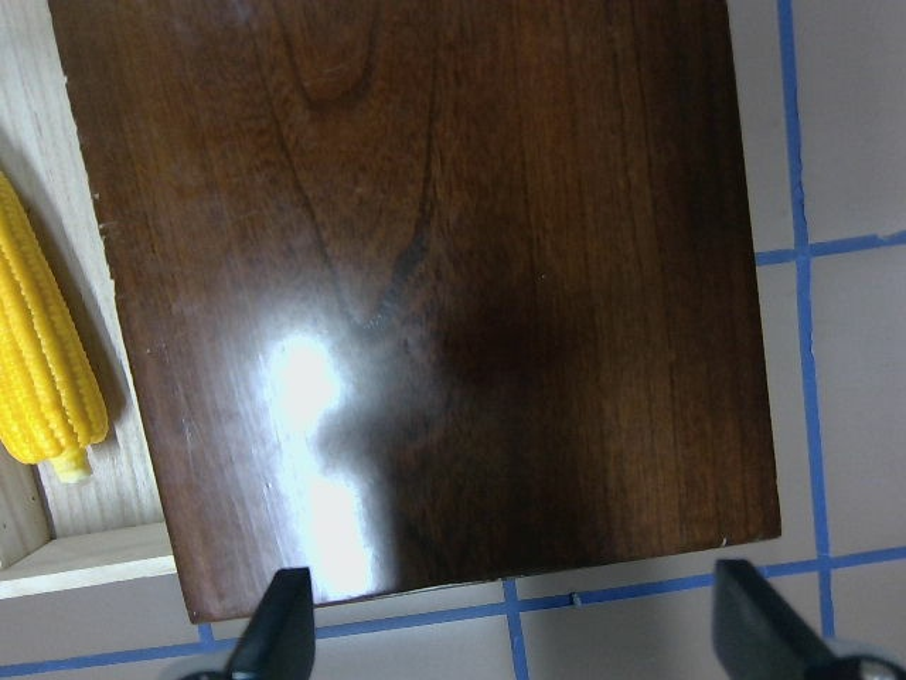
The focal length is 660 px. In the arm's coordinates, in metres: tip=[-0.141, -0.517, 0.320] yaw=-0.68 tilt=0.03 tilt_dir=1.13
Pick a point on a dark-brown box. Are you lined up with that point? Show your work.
Dark-brown box: at (426, 284)
Spot straight below the gripper: (490, 455)
Error right in the image ~ -0.024 m
Error up in the image ~ 0.073 m
Image right, in the arm's axes = (cos(yaw), sin(yaw)) = (cos(-0.68), sin(-0.68)) = (0.778, -0.629)
Image up, in the arm's axes = (-sin(yaw), cos(yaw)) = (0.629, 0.778)
Move = error right * image right + error up * image up = -0.024 * (0.778, -0.629) + 0.073 * (0.629, 0.778) = (0.027, 0.072) m
Target = tip + move = (-0.141, -0.517) + (0.027, 0.072) = (-0.114, -0.445) m
Length of the move = sqrt(0.027**2 + 0.072**2) = 0.077 m
Lined up (within 0.02 m)? 0.077 >= 0.02, so no
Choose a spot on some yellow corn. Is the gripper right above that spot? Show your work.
Yellow corn: at (43, 356)
Spot straight below the gripper: (490, 455)
Error right in the image ~ -0.282 m
Error up in the image ~ 0.033 m
Image right, in the arm's axes = (cos(yaw), sin(yaw)) = (cos(-0.68), sin(-0.68)) = (0.778, -0.629)
Image up, in the arm's axes = (-sin(yaw), cos(yaw)) = (0.629, 0.778)
Move = error right * image right + error up * image up = -0.282 * (0.778, -0.629) + 0.033 * (0.629, 0.778) = (-0.199, 0.203) m
Target = tip + move = (-0.141, -0.517) + (-0.199, 0.203) = (-0.340, -0.314) m
Length of the move = sqrt((-0.199)**2 + 0.203**2) = 0.284 m
Lined up (within 0.02 m)? 0.284 >= 0.02, so no
